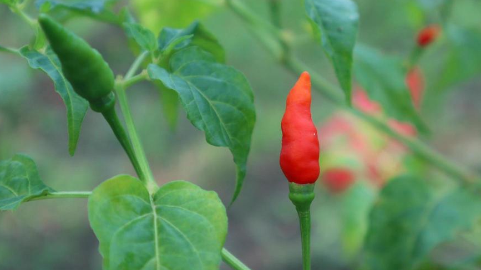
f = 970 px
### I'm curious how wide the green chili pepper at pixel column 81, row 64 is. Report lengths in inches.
0.4 inches.

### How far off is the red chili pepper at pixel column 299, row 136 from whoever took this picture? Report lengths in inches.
10.1 inches.

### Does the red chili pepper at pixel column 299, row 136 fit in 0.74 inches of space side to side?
Yep.

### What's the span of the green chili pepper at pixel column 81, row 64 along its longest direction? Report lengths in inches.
1.1 inches.

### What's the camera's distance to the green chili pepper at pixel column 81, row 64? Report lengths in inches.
9.2 inches.

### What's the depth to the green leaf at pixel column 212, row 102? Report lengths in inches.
10.6 inches.

